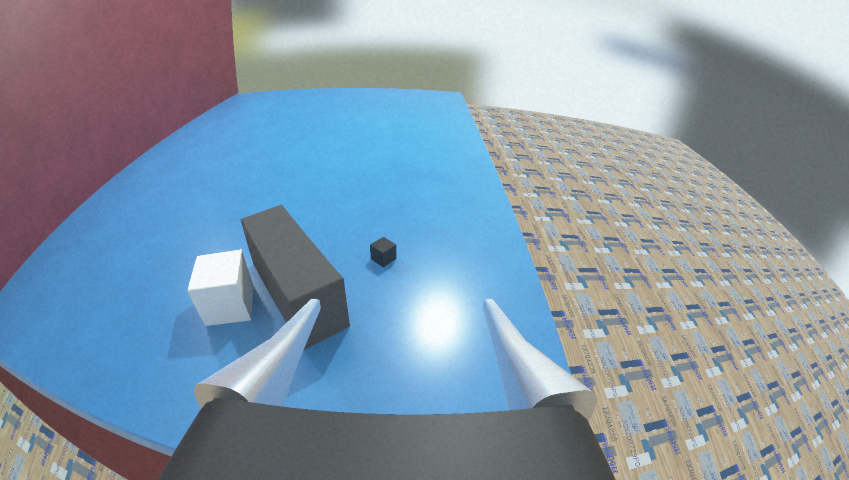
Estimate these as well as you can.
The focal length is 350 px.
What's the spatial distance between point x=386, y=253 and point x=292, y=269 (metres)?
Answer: around 0.110 m
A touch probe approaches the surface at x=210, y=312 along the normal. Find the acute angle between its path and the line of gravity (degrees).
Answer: around 90 degrees
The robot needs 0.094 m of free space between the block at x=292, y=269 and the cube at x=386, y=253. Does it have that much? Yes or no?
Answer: no
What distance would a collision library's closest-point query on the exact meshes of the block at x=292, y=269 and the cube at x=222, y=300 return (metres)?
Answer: around 0.010 m
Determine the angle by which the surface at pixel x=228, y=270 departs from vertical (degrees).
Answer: around 90 degrees
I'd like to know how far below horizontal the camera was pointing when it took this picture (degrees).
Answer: around 37 degrees
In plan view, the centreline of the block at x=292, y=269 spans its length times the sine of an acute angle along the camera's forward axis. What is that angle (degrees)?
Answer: around 50 degrees
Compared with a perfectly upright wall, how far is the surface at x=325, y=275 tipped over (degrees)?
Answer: around 90 degrees
